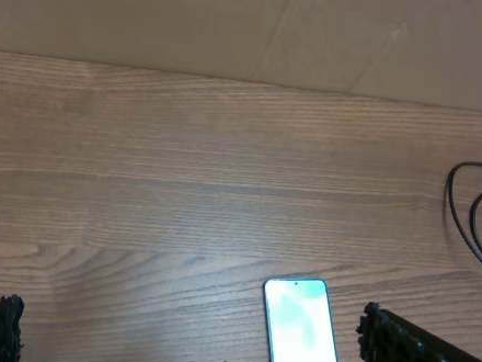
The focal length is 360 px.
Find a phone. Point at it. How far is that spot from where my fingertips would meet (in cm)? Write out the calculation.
Where the fingertips would meet: pixel (193, 324), depth ≈ 9.5 cm
Phone: pixel (299, 318), depth ≈ 40.2 cm
Ahead = object depth - fingertip depth = 40.2 - 9.5 = 30.7 cm
Right of the fingertips ≈ 11.7 cm
Down from the fingertips ≈ 10.2 cm
Distance = sqrt(ahead^2 + right^2 + down^2) = sqrt(30.7^2 + 11.7^2 + 10.2^2) = 34.4 cm
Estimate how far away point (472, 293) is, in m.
0.452
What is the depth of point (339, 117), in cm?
51.4
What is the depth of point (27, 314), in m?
0.370
